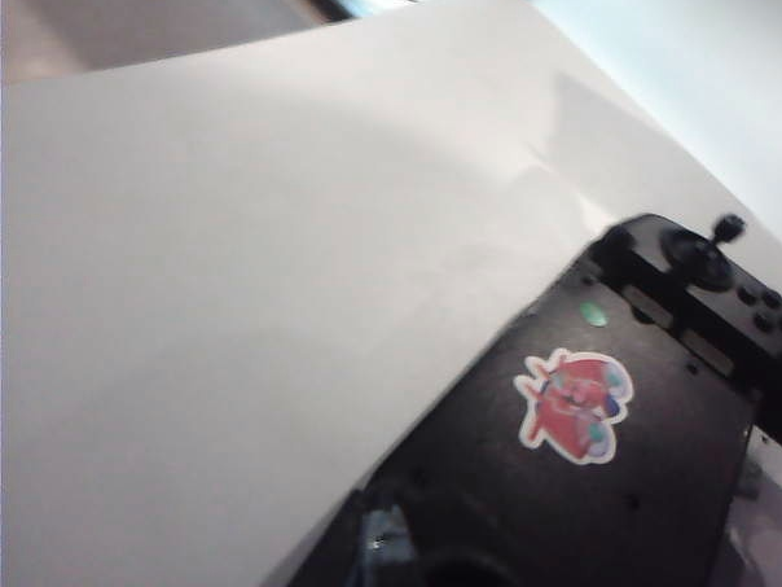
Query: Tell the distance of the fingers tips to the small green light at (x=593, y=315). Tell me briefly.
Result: 13.3 centimetres from the fingertips.
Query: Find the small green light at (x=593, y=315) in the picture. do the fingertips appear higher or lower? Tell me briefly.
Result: In the picture, the fingertips appear lower than the small green light at (x=593, y=315).
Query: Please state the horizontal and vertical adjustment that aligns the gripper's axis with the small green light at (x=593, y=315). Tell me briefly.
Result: It's 6.7 centimetres right and 3.2 centimetres down.
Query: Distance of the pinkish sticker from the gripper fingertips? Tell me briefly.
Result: Close to 10.1 centimetres.
